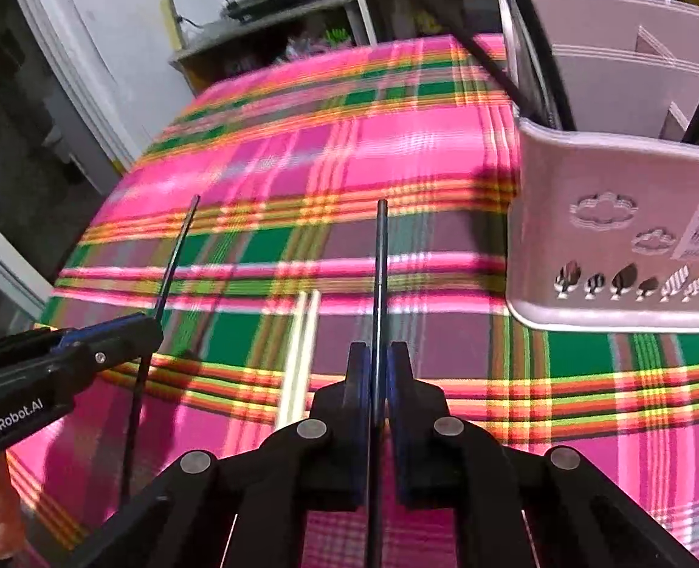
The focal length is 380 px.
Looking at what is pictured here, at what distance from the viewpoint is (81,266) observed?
0.344m

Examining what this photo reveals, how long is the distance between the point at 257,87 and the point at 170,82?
0.973m

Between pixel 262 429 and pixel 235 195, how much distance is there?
21.1 cm

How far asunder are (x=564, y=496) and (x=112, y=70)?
1413 millimetres

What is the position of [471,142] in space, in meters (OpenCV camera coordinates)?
(0.095, -0.111, 0.268)

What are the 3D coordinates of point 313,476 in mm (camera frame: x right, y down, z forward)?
(-8, 40, 70)

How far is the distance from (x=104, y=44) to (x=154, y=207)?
1038mm

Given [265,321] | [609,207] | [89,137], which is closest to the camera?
[609,207]

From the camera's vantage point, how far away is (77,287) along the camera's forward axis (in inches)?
12.78

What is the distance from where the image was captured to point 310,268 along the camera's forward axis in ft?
0.792

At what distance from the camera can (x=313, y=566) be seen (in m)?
0.136

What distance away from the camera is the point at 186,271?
0.917ft

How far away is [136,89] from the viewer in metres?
1.029

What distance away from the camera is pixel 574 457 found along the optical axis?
2.51 inches

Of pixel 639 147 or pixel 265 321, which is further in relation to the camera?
pixel 265 321

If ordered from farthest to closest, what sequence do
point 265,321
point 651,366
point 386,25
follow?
point 386,25, point 265,321, point 651,366

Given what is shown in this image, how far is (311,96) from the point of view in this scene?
0.404 m

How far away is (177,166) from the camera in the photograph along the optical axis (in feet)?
1.311

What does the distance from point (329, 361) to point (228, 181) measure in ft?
0.735

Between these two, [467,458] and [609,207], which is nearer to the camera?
[467,458]

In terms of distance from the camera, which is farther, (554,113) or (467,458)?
(554,113)

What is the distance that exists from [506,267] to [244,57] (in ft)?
4.792

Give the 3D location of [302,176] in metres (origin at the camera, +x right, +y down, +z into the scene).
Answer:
(-0.040, -0.089, 0.303)
